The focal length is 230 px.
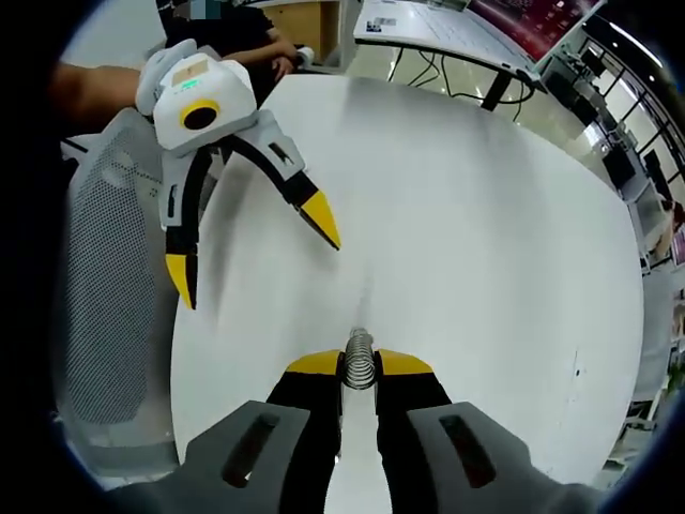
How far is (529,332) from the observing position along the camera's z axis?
207 mm

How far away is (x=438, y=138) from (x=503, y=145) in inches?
5.64

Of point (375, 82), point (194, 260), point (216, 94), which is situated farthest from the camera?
point (375, 82)

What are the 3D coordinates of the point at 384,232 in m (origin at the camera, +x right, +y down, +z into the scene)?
(0.035, -0.020, 0.238)

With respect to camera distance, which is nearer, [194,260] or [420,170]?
[194,260]

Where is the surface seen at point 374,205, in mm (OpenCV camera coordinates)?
(25, -52, 248)

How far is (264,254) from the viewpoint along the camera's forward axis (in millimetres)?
225

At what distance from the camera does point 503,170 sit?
28.2 cm

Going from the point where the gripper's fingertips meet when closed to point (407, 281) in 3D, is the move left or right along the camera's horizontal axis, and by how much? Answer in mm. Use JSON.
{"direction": "right", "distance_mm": 52}

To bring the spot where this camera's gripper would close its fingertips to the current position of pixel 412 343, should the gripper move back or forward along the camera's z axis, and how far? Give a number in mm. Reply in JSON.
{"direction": "forward", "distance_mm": 78}

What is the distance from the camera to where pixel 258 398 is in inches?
6.97

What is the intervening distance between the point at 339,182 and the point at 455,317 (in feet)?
0.648

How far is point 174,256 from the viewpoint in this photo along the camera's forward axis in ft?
0.472

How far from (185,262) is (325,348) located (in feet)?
0.481

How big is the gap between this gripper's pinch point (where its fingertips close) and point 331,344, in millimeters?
83

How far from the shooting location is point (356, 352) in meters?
0.111

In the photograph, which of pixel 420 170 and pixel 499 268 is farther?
pixel 420 170

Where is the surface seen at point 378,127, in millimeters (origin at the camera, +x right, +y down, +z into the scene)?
(39, -177, 289)

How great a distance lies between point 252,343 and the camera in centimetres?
19.6

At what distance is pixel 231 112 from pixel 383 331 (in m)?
0.222

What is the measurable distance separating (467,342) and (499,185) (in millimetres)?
224

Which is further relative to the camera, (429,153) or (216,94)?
(429,153)

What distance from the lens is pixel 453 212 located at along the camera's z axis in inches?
9.86

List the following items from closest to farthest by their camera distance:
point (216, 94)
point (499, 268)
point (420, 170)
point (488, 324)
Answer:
1. point (216, 94)
2. point (488, 324)
3. point (499, 268)
4. point (420, 170)

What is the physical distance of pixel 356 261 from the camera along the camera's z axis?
0.743 feet

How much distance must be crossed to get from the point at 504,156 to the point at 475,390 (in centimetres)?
35.1

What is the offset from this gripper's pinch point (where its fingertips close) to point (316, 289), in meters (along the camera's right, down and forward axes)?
(-0.038, -0.025, 0.091)
